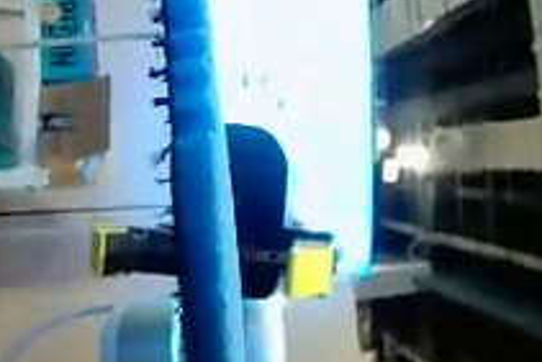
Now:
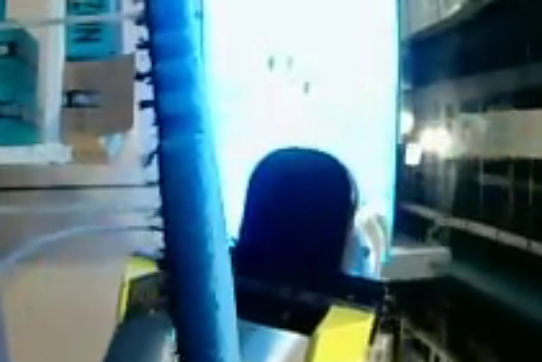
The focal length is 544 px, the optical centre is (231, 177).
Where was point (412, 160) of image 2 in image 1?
[390, 177]
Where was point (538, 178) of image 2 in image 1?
[516, 189]
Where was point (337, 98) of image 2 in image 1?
[313, 116]
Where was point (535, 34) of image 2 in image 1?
[508, 47]
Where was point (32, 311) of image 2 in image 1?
[14, 337]
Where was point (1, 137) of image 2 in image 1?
out of view
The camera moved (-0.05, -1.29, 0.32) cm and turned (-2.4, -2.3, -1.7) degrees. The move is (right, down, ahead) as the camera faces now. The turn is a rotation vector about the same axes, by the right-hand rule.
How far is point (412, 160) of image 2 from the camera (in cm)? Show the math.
In image 1: (390, 177)
Lens distortion: too large to triangulate
Depth by eye ~ 705.0 cm
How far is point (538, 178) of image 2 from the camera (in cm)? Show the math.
In image 1: (516, 189)
Lens distortion: too large to triangulate
Depth by eye ~ 501.6 cm
